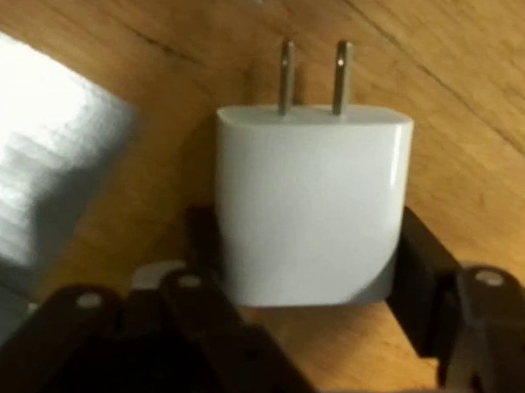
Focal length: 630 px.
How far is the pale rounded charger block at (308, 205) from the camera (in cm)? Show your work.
True size ≈ 4.2 cm
Opposite edges: (216, 205), (403, 205)
Size in pixels = 403 − 216 = 187 px
Depth = focal length × true size / size in pixels = 630 × 4.2 / 187 = 14.1 cm
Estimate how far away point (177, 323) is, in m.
0.112
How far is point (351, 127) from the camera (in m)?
0.133
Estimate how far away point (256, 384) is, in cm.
8.6
